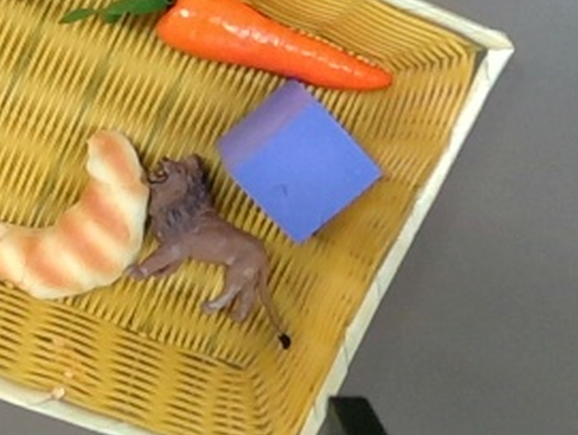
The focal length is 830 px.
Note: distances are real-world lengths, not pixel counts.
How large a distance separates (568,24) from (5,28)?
341 millimetres

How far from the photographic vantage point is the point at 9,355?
0.48m

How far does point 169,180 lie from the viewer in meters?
0.48

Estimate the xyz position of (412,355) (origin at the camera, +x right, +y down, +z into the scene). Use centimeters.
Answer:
(7.8, 8.8, 57.8)

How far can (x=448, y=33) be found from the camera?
0.45m

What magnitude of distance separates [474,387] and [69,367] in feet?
0.89

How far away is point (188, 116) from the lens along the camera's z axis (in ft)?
1.64

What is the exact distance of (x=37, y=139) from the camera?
0.49 meters

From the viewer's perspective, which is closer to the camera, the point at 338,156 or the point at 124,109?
the point at 338,156

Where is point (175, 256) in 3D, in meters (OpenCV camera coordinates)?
(-0.068, 0.023, 0.495)

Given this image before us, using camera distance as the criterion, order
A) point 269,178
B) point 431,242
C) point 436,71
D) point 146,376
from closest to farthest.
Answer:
1. point 269,178
2. point 436,71
3. point 146,376
4. point 431,242

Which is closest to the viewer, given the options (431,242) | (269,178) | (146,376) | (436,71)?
(269,178)

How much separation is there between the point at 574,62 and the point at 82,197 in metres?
0.31

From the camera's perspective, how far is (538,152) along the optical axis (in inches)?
21.56

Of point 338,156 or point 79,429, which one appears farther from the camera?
point 79,429

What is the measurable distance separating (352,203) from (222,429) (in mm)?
157

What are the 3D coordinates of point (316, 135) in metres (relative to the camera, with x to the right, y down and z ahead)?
(0.014, -0.045, 0.453)

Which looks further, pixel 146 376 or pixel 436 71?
pixel 146 376

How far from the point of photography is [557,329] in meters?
0.59

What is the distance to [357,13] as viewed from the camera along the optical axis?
0.46 meters

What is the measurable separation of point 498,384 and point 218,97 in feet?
0.89

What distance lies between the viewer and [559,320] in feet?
1.93

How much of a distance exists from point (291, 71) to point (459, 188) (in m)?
0.14
